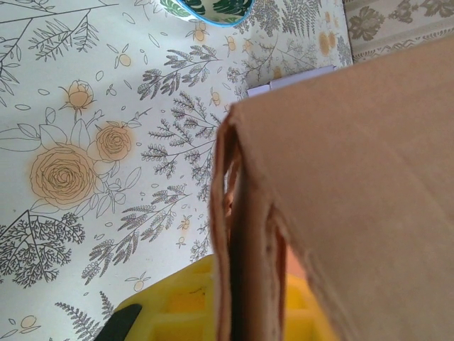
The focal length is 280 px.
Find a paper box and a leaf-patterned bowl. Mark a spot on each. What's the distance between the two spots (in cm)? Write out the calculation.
Paper box: at (338, 159), depth ≈ 6.7 cm
Leaf-patterned bowl: at (225, 13), depth ≈ 23.6 cm
Difference across the image ≈ 13.5 cm
Depth difference = 23.6 - 6.7 = 16.9 cm
Distance = √(difference across the image² + depth difference²) = √(13.5² + 16.9²) = 21.6 cm
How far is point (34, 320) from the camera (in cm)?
17.0
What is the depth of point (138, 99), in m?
0.222
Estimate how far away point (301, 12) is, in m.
0.423
